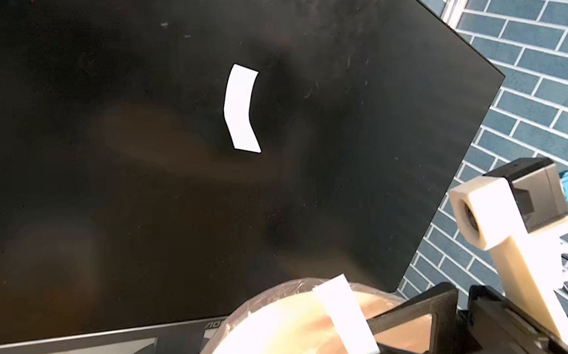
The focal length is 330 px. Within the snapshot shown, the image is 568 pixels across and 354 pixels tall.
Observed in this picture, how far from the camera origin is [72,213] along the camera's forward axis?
0.262m

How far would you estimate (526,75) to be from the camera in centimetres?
59.1

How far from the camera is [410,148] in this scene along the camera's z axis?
0.377 m

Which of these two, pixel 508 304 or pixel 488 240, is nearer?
pixel 488 240

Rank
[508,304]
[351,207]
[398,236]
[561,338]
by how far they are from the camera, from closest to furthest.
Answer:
1. [561,338]
2. [508,304]
3. [351,207]
4. [398,236]

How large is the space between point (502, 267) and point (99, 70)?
26.4 centimetres

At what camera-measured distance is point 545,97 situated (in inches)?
22.07

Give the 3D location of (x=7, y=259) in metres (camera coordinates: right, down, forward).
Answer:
(-0.184, 0.055, 0.258)

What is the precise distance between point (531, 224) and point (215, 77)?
22.4cm

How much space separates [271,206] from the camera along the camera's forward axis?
1.081 feet

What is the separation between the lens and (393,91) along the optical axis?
1.085 ft

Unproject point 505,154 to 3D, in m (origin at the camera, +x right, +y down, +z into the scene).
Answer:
(0.462, -0.044, 0.615)

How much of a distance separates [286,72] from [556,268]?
0.227 meters

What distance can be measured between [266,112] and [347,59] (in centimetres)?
8.5

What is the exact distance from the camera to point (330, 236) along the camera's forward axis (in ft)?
1.255

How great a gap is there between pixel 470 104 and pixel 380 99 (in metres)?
0.154

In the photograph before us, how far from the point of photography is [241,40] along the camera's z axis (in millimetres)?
257

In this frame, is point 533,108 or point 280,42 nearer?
point 280,42

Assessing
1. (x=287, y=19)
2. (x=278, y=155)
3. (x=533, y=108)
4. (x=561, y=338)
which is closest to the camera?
(x=561, y=338)

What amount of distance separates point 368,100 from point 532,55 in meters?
0.508

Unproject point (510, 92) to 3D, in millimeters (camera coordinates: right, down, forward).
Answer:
(467, -165, 615)

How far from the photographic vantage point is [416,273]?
0.766 metres
